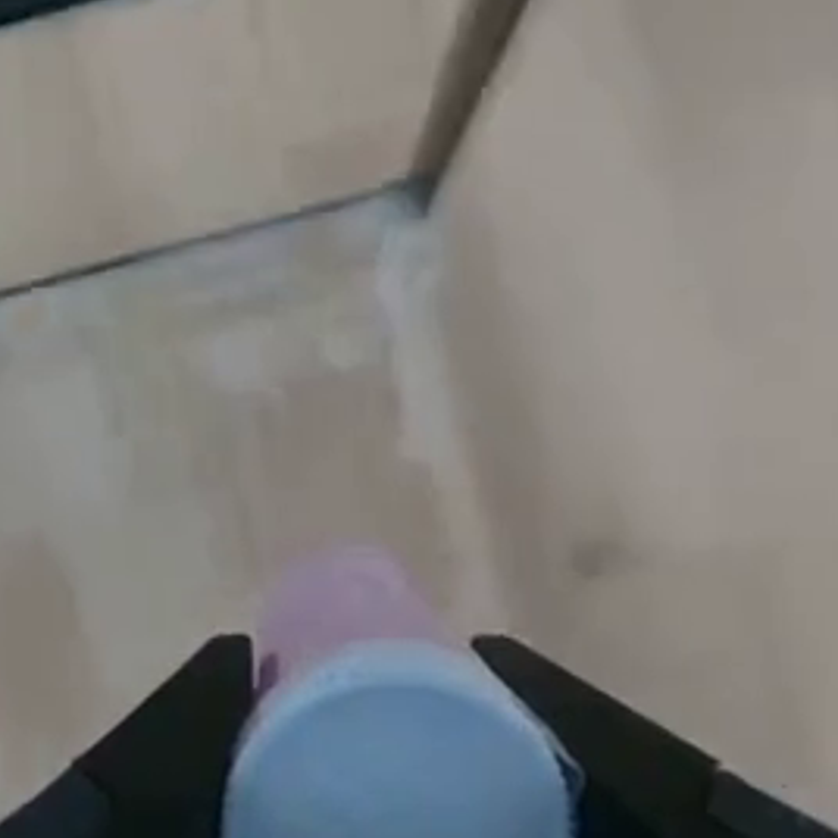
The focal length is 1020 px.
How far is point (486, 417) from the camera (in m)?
0.270
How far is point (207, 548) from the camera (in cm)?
23.2
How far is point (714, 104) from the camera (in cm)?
25.9
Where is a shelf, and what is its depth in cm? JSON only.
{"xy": [64, 436], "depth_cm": 23.2}
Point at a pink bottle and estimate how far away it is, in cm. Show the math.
Pixel: (383, 798)
Opposite edges: (229, 773), (561, 773)
Span in the image = 561 - 229 = 332 px
Actual span ≈ 2.4 cm
Depth = focal length × actual span / span in the image = 1020 × 2.4 / 332 = 7.4 cm
